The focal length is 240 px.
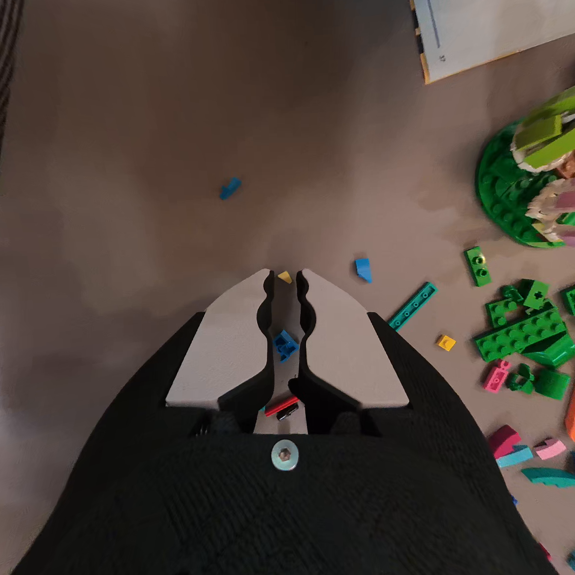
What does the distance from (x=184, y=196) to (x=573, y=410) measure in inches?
11.31

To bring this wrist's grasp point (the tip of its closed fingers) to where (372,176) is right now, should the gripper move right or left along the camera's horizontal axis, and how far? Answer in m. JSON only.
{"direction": "right", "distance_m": 0.052}

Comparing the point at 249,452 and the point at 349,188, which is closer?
the point at 249,452

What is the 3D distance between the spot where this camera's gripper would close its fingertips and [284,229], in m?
0.029

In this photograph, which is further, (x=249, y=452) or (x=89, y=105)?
(x=89, y=105)

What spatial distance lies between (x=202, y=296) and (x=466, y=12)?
219mm

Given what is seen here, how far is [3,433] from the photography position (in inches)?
6.90

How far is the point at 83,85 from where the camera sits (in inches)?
5.52

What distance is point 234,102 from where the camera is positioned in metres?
0.140

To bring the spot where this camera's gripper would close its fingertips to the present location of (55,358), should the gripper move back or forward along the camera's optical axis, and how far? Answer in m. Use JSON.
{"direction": "forward", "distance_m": 0.022}

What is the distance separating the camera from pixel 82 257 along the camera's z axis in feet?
0.510

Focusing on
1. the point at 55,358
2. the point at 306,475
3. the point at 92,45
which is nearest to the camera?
the point at 306,475

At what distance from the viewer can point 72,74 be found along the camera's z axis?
139mm

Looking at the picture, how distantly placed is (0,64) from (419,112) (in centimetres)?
24.5

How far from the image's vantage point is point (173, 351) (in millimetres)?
78

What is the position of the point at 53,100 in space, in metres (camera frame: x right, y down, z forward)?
(-0.137, -0.110, 0.142)

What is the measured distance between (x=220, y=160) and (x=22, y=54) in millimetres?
126

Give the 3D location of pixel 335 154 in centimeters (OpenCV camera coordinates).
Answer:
(2.8, -7.9, 14.3)

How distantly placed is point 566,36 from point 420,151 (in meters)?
0.094

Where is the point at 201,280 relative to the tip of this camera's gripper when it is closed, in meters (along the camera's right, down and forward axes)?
(-0.055, 0.003, 0.011)

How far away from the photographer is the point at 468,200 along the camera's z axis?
145mm

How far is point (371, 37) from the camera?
133mm

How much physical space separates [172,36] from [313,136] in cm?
9.6

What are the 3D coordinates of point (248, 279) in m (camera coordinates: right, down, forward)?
(-0.019, -0.004, 0.115)

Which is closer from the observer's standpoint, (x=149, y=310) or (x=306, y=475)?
(x=306, y=475)

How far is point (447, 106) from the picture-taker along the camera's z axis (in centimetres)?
13.8

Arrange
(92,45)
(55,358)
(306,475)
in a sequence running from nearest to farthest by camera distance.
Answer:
1. (306,475)
2. (92,45)
3. (55,358)
